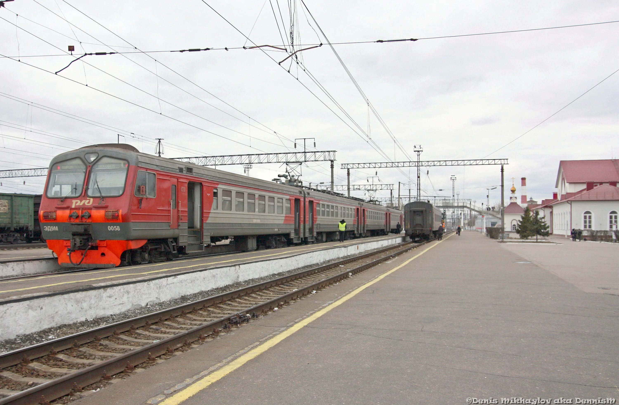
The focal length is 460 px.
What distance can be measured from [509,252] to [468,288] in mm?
15170

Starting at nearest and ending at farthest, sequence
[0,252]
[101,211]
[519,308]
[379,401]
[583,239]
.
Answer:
1. [379,401]
2. [519,308]
3. [101,211]
4. [0,252]
5. [583,239]

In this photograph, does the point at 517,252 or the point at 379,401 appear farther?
the point at 517,252

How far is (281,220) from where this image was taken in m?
21.4

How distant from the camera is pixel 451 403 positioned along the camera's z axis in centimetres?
394

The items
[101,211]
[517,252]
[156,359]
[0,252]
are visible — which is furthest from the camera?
[517,252]

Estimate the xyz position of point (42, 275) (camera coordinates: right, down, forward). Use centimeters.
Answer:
(-616, 168, 1064)

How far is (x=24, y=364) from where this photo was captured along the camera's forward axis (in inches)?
187

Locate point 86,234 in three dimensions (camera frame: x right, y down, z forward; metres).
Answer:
(-5.62, 0.80, 11.64)

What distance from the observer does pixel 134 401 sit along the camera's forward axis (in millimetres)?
4008

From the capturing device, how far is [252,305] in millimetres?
8523

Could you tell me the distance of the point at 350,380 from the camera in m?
4.51

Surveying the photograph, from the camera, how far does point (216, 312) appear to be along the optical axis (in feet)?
25.8

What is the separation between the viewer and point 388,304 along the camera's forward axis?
875cm

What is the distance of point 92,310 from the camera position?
22.2 ft

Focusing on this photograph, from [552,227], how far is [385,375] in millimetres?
64103

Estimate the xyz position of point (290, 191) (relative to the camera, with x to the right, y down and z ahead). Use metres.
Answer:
(-0.94, -0.56, 22.58)

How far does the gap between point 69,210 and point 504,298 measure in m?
10.6

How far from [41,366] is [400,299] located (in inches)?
254

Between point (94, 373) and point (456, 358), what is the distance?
3822mm

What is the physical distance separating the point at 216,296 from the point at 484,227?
78.2m

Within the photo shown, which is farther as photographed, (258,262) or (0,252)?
(0,252)

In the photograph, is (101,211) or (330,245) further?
(330,245)
